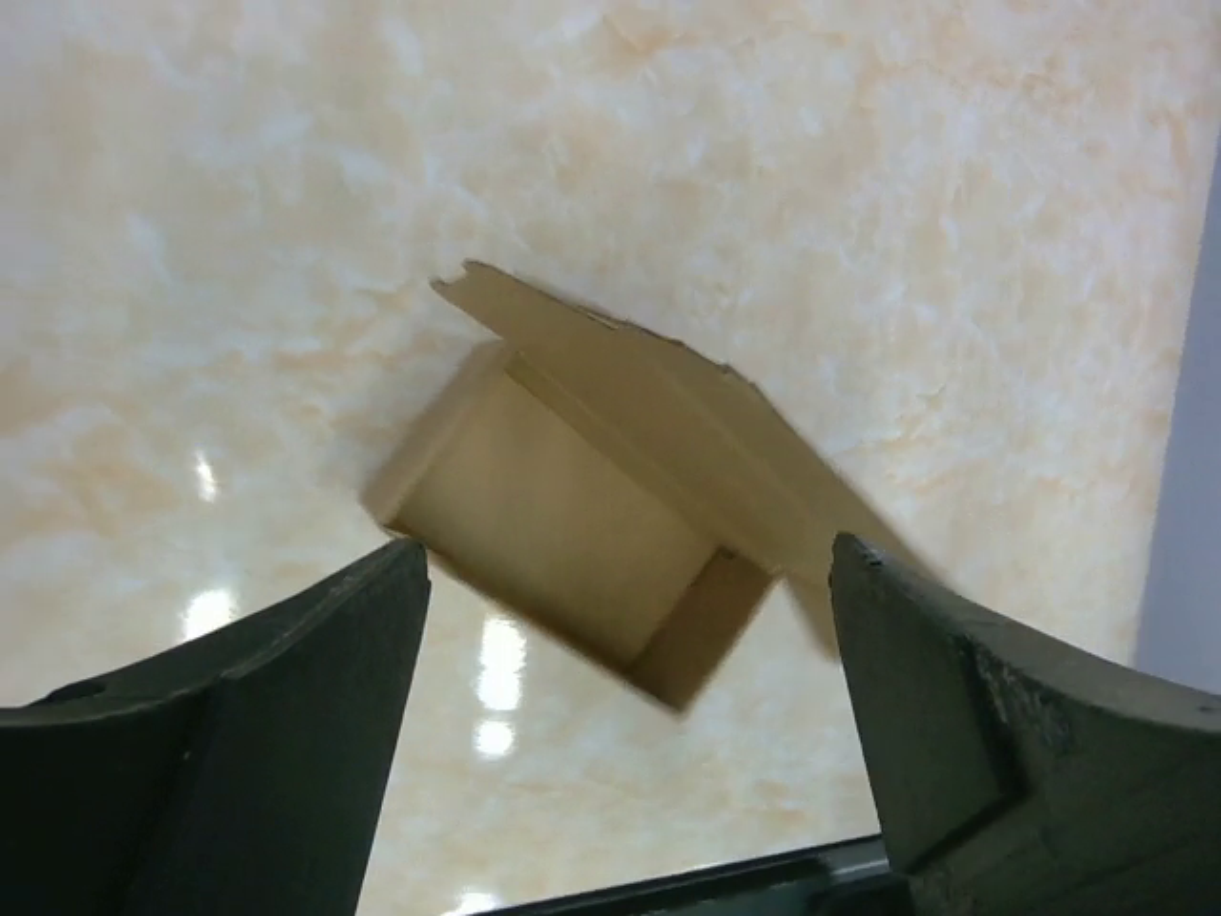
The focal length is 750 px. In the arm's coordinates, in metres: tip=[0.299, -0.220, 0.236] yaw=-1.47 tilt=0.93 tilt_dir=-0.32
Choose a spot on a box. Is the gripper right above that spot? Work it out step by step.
Box: at (571, 508)
Going straight down, the gripper lands at: (406, 480)
Gap right in the image ≈ 0.085 m
Gap up in the image ≈ -0.019 m
Image right, in the arm's axes = (cos(yaw), sin(yaw)) = (cos(-1.47), sin(-1.47)) = (0.101, -0.995)
Image up, in the arm's axes = (-sin(yaw), cos(yaw)) = (0.995, 0.101)
Move = gap right × image right + gap up × image up = 0.085 × (0.101, -0.995) + (-0.019) × (0.995, 0.101) = (-0.010, -0.086) m
Target = tip + move = (0.299, -0.220) + (-0.010, -0.086) = (0.289, -0.306) m
Distance to move = √((-0.010)² + (-0.086)²) = 0.087 m
Lined up (within 0.02 m)? 0.087 ≥ 0.02, so no
